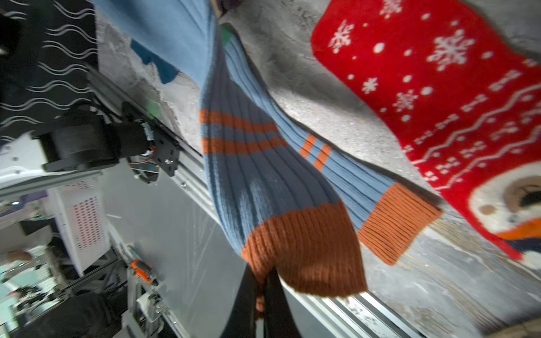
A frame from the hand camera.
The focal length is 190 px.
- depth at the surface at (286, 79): 214mm.
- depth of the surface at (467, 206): 150mm.
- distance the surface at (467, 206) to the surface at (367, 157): 79mm.
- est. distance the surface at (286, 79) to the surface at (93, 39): 586mm.
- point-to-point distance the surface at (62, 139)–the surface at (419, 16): 433mm.
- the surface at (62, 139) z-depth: 273mm.
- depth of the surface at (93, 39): 492mm.
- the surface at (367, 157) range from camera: 188mm.
